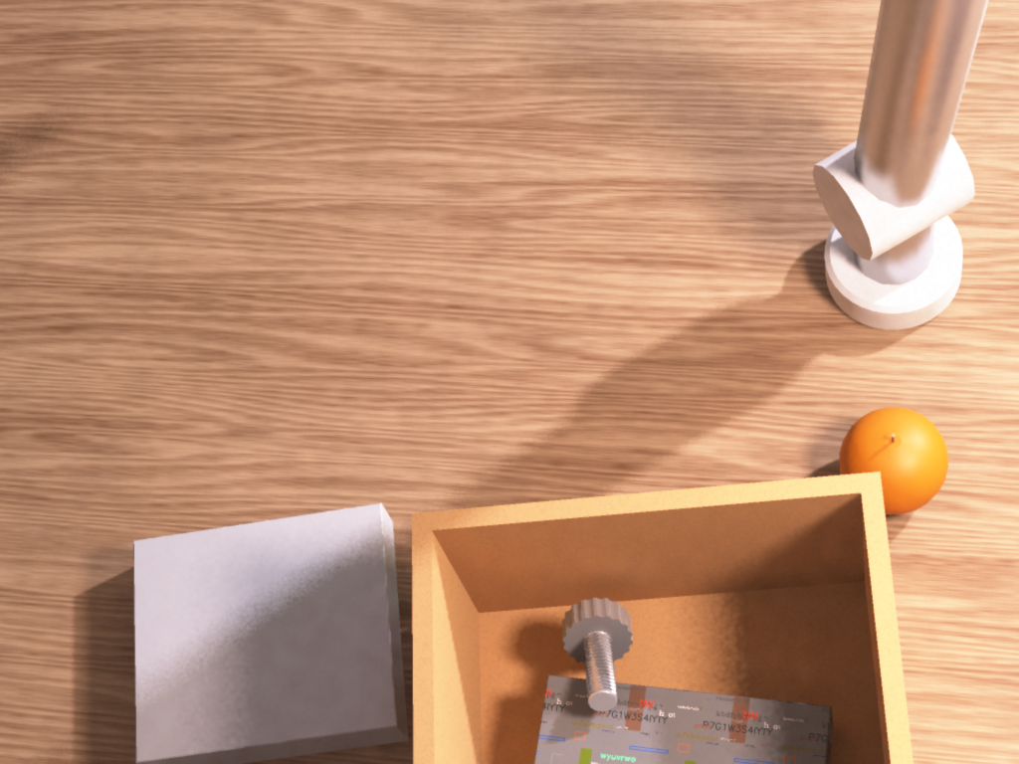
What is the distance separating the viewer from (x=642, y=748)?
53.43 inches

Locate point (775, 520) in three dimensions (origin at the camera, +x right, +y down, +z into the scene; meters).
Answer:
(0.172, 0.089, 1.322)

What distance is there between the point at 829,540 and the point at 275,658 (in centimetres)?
39.6

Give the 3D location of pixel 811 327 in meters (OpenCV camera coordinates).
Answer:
(0.224, -0.040, 1.523)

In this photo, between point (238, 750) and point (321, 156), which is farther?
point (321, 156)

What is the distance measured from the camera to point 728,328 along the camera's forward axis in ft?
5.034

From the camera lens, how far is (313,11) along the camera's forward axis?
1724mm

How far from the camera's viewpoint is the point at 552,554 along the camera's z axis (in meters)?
1.366

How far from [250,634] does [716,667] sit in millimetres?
330

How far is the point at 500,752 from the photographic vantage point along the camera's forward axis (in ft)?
4.670

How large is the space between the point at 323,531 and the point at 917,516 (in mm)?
423

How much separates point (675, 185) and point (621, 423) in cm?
20.4

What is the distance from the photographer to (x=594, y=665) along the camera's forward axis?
136.8 centimetres

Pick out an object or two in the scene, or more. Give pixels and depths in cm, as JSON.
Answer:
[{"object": "box", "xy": [268, 640], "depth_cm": 144.9}]

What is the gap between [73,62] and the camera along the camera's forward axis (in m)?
1.744

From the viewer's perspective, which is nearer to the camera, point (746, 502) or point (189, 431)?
point (746, 502)

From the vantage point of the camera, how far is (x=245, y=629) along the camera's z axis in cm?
145.6

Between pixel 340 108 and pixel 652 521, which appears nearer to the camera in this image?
pixel 652 521
